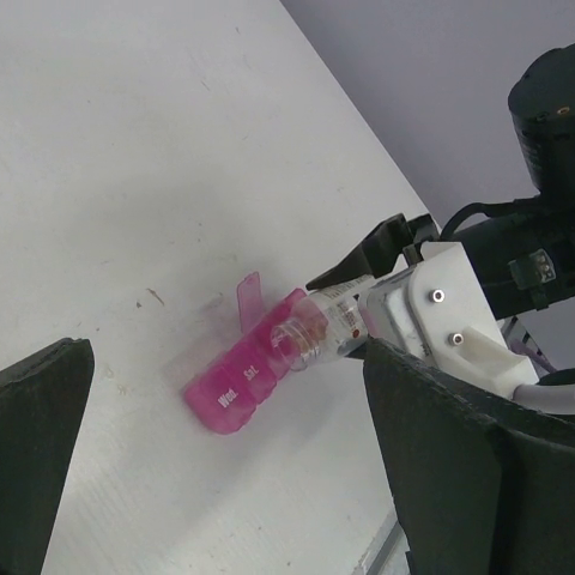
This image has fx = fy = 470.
Q1. Tell me how much farther the gripper must advance to line up with the bottle near (324, 330). Round it.
A1. 11 centimetres.

Q2. Looking down from my wrist, is the bottle near (324, 330) off to my left? Write 1 for yes and 0 for no.
A2. 0

